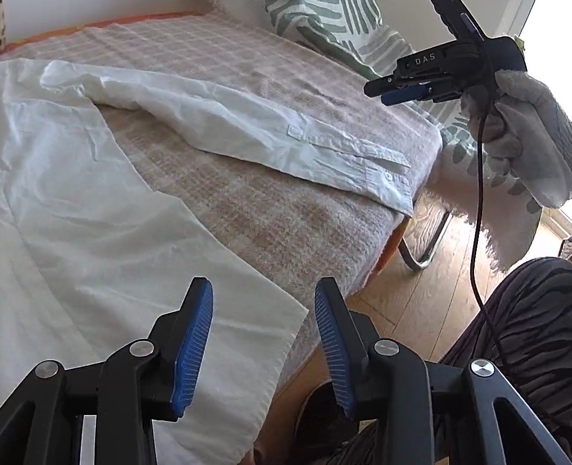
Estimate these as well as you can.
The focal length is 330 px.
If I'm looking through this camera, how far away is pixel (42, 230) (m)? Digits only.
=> 0.17
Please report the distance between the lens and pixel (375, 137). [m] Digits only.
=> 0.38
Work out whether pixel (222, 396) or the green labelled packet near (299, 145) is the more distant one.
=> green labelled packet not visible
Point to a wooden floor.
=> (430, 274)
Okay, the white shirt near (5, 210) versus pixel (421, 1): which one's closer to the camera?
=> white shirt near (5, 210)
